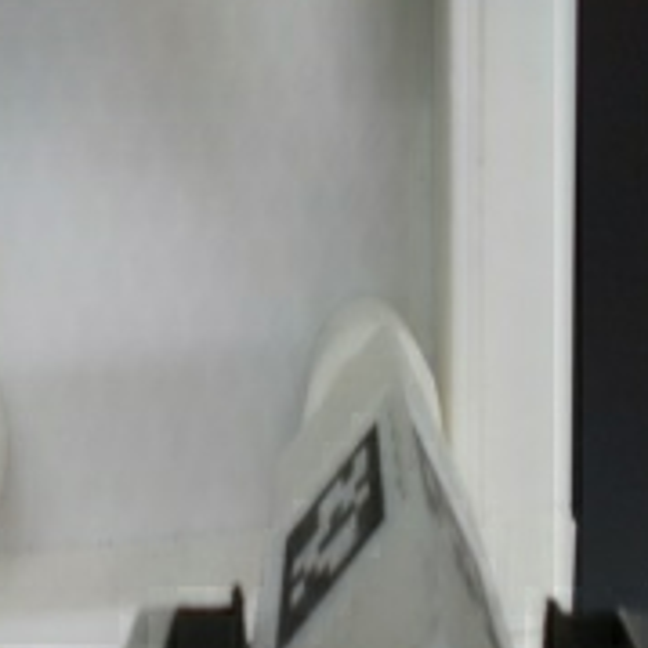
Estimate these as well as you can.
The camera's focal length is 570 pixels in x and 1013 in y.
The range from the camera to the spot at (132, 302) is 156 mm.
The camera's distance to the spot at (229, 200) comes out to 153 mm.
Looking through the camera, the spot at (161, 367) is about 157 mm away.
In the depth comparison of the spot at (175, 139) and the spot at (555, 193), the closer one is the spot at (555, 193).
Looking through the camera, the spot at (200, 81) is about 151 mm away.
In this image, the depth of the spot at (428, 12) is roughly 148 mm.
